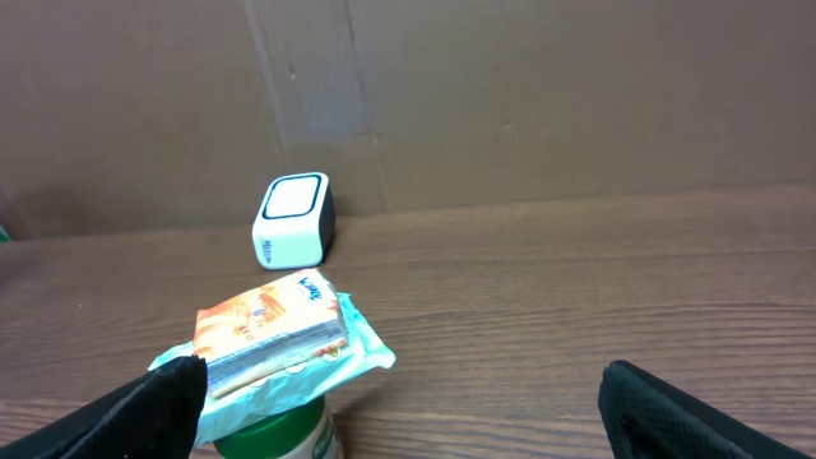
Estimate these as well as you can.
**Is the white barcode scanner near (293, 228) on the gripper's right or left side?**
left

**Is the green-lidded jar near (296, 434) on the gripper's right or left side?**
left

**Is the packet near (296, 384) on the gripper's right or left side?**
left

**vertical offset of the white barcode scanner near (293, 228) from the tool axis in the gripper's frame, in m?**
Go 0.141 m down.

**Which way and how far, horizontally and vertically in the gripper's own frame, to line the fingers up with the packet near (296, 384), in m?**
Aligning the claw with the packet near (296, 384) in the end effector's frame takes 0.056 m left and 0.089 m down.

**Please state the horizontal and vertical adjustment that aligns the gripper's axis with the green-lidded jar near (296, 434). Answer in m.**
The gripper should go 0.059 m left and 0.121 m down.

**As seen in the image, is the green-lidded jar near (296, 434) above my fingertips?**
No.

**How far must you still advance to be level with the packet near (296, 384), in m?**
Around 0.086 m to go.

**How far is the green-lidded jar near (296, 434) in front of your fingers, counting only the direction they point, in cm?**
I'd say 8.3 cm.

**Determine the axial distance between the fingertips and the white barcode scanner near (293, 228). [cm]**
The white barcode scanner near (293, 228): 38.9 cm.

